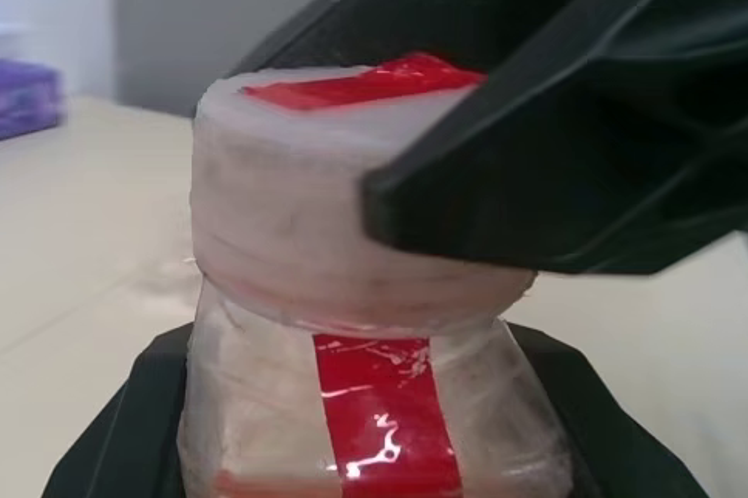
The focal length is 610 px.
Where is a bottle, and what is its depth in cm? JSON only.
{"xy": [377, 478], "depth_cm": 5.7}
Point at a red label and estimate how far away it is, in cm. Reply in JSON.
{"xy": [419, 73], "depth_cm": 6.7}
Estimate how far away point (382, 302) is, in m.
0.061
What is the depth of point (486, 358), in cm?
6.6
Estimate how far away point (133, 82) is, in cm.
84.3
